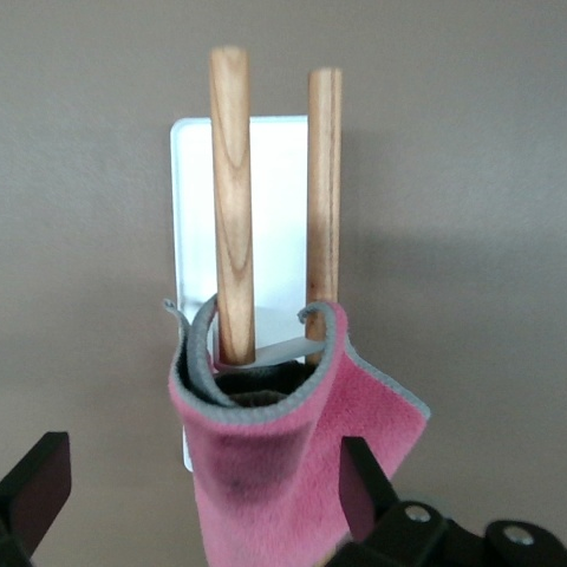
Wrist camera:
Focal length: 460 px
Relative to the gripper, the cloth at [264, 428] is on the right.
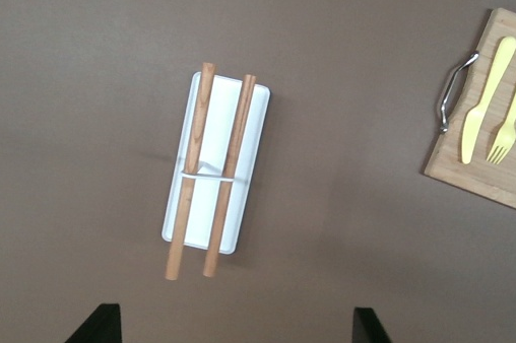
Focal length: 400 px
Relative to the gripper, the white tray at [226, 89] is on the left.
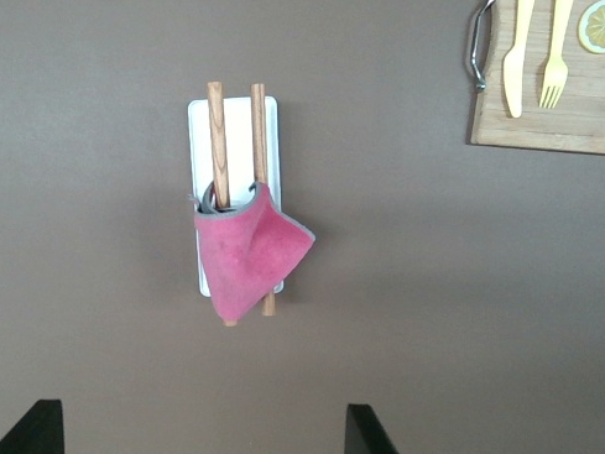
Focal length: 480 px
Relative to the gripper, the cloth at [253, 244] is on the right.
